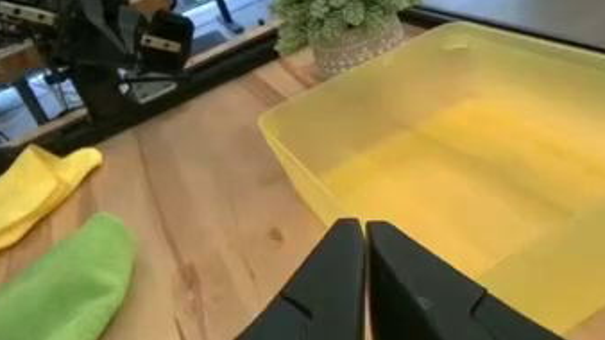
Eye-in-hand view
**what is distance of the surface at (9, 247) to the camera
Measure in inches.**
Approx. 21.7 inches.

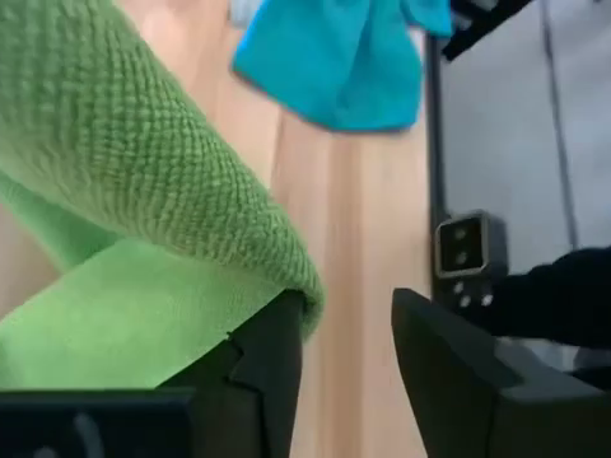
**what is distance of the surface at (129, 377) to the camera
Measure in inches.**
Approx. 6.4 inches.

